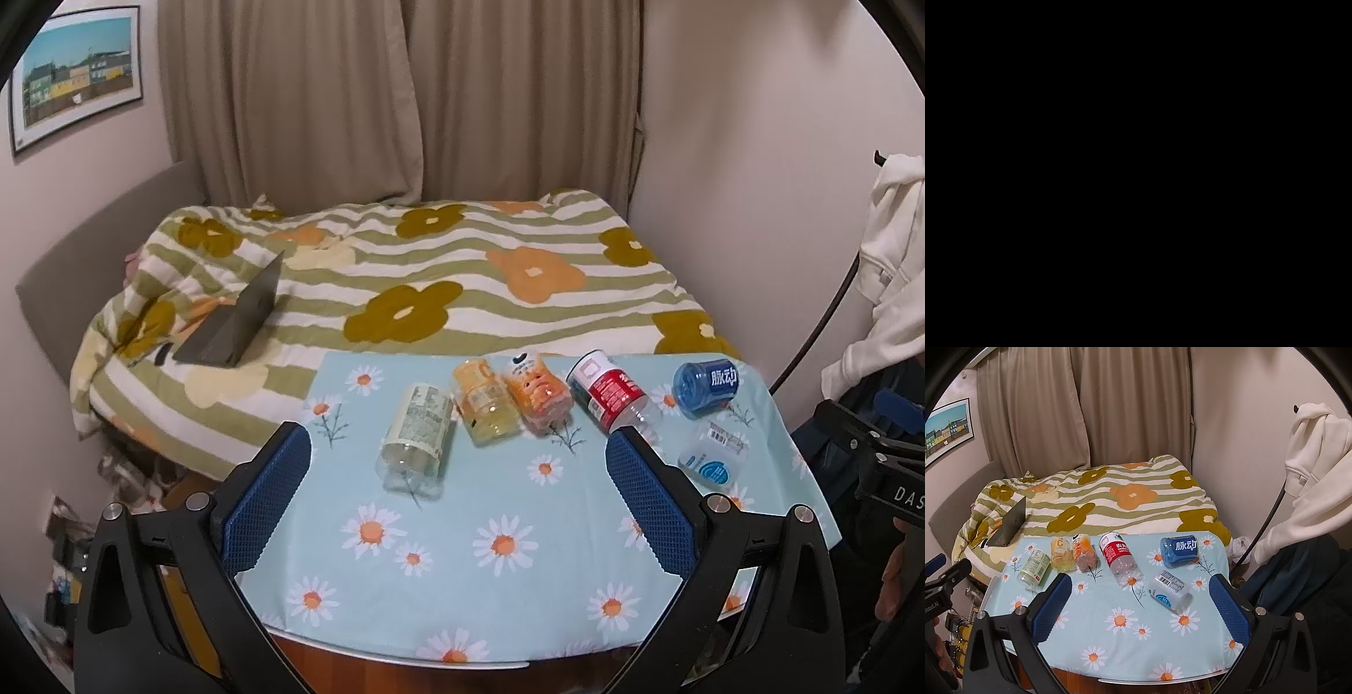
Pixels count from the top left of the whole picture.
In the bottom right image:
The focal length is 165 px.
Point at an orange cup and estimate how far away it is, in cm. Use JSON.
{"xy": [1084, 551], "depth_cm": 38.3}
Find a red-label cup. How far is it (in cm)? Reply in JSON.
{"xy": [1120, 557], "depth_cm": 36.4}
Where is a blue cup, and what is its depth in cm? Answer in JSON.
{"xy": [1179, 551], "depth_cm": 37.7}
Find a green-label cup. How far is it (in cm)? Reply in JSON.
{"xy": [1035, 566], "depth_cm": 35.7}
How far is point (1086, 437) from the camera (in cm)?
119.6
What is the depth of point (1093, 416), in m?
1.150
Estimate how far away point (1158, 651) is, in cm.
25.2
